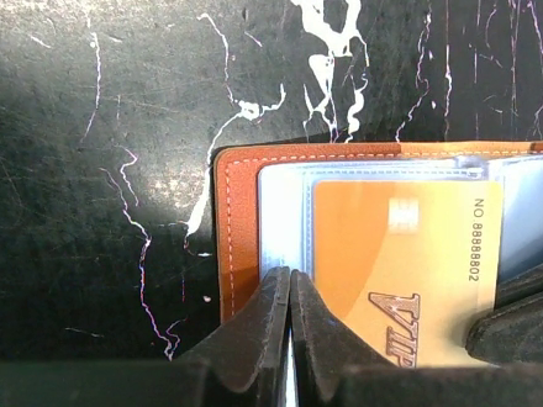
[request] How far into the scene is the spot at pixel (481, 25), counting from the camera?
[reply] Roughly 176 millimetres
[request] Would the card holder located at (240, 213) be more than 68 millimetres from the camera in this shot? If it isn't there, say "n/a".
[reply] Yes
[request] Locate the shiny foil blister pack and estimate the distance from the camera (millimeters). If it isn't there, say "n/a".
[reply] n/a
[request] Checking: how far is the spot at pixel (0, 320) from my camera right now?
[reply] Roughly 120 millimetres
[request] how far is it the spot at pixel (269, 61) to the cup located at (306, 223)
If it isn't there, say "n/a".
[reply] n/a
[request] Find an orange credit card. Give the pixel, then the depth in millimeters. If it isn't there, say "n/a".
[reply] (402, 276), 144 millimetres
